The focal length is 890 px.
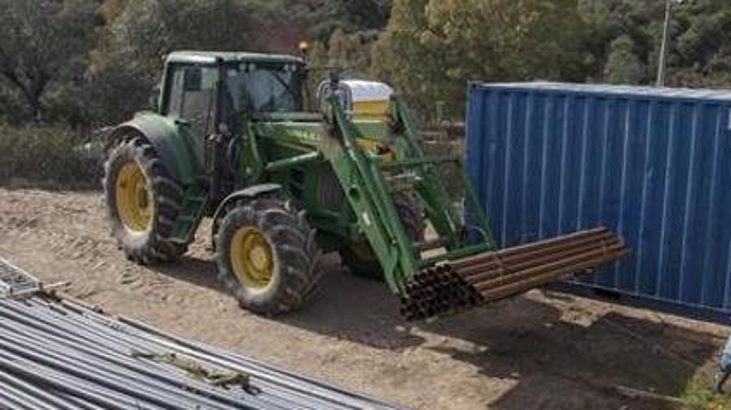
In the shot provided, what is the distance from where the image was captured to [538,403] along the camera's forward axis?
6.56 meters

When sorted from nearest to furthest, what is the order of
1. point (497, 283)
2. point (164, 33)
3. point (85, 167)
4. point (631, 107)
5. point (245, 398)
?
point (245, 398) → point (497, 283) → point (631, 107) → point (85, 167) → point (164, 33)

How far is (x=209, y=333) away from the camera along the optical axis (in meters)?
8.03

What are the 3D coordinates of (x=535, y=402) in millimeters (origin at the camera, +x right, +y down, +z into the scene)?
(1264, 1462, 6588)

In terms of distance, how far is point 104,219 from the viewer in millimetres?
12193

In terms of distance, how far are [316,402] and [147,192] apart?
505cm

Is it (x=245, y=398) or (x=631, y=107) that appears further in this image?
(x=631, y=107)

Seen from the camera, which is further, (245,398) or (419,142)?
(419,142)

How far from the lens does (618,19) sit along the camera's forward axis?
3198 centimetres

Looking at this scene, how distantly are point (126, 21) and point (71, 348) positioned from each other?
709 inches

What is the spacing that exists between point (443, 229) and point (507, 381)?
1.69 meters

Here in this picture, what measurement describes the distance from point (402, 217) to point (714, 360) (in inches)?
116

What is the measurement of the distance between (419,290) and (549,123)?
2.86 meters

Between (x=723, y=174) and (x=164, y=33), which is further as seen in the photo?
(x=164, y=33)

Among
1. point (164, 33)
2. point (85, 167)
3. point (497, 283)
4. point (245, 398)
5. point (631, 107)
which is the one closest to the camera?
point (245, 398)

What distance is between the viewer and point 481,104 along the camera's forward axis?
30.5 ft

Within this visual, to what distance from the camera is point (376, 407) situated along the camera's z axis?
575 centimetres

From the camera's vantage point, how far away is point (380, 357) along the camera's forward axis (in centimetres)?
748

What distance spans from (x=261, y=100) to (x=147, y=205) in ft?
6.48

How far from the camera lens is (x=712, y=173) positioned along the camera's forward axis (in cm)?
790

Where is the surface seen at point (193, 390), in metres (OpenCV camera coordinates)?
(-1.08, 1.17, 5.75)

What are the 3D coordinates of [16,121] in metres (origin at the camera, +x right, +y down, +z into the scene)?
(-8.17, -1.98, 21.25)

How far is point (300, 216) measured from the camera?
8.06 m
